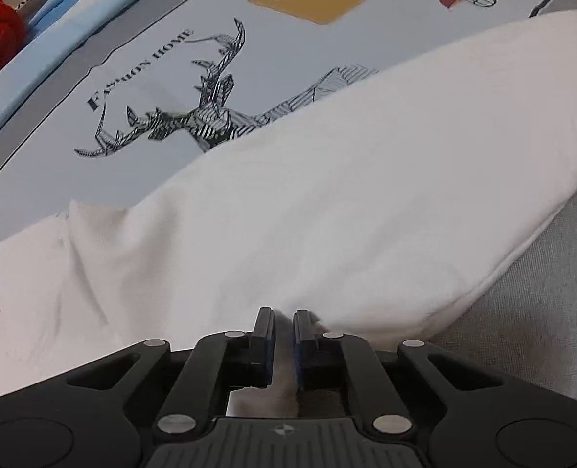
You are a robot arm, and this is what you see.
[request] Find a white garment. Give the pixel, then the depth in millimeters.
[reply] (362, 178), 190 mm
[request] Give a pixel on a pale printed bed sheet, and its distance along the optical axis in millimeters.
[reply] (201, 114), 243 mm
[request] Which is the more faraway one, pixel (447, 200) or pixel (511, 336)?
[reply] Looks like pixel (447, 200).
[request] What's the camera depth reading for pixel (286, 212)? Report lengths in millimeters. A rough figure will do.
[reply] 192 mm, roughly.
